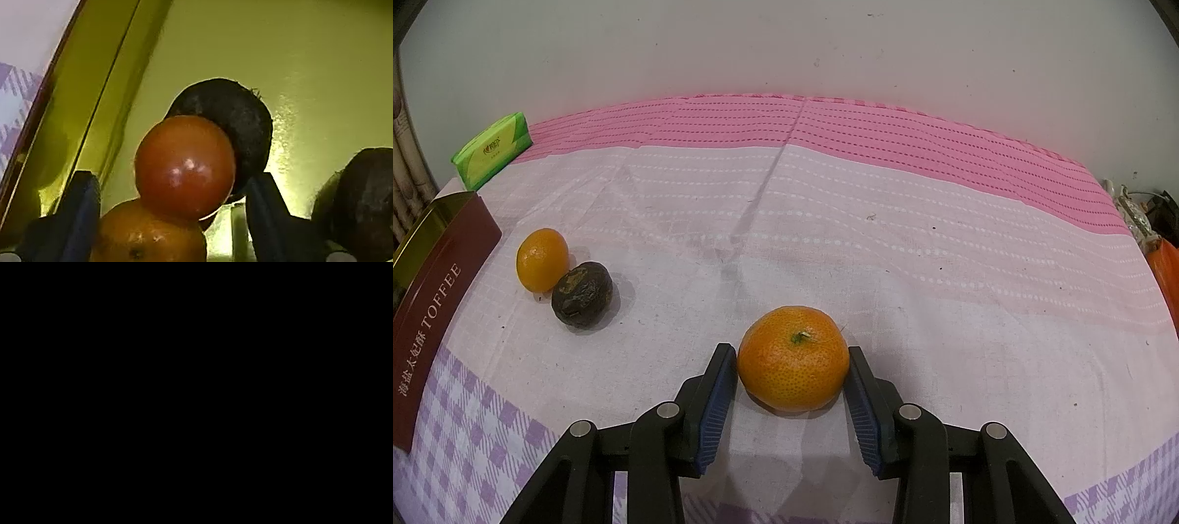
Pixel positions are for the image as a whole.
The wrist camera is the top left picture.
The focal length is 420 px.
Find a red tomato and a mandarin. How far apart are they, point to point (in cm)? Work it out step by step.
Red tomato: at (185, 166), depth ~ 11.1 cm
Mandarin: at (148, 257), depth ~ 11.7 cm
Difference across the image ~ 3.1 cm
Depth difference = 11.7 - 11.1 = 0.6 cm
Total distance = sqrt(difference across the image**2 + depth difference**2) = sqrt(3.1**2 + 0.6**2) = 3.2 cm
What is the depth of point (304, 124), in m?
0.163
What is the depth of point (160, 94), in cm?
17.4
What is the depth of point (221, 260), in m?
0.140
